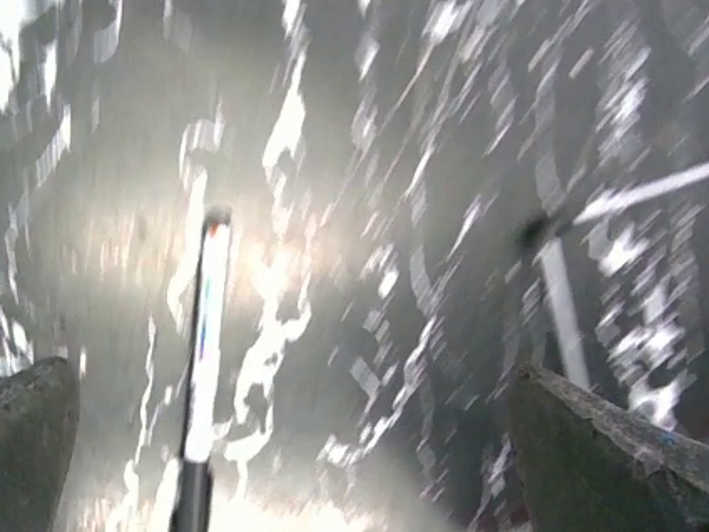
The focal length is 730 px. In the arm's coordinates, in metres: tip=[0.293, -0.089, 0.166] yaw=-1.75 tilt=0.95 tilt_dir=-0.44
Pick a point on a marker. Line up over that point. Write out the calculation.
Marker: at (193, 485)
Where the gripper would land: (164, 345)
Offset right in the picture ≈ 0.012 m
Offset up in the picture ≈ -0.058 m
Picture right, in the arm's axes = (cos(yaw), sin(yaw)) = (cos(-1.75), sin(-1.75)) = (-0.178, -0.984)
Picture up, in the arm's axes = (-sin(yaw), cos(yaw)) = (0.984, -0.178)
Move = offset right × picture right + offset up × picture up = 0.012 × (-0.178, -0.984) + (-0.058) × (0.984, -0.178) = (-0.059, -0.001) m
Goal = tip + move = (0.293, -0.089) + (-0.059, -0.001) = (0.234, -0.090) m
Distance to move = √((-0.059)² + (-0.001)²) = 0.059 m
Lined up to begin with (within 0.02 m)? 0.059 ≥ 0.02, so no
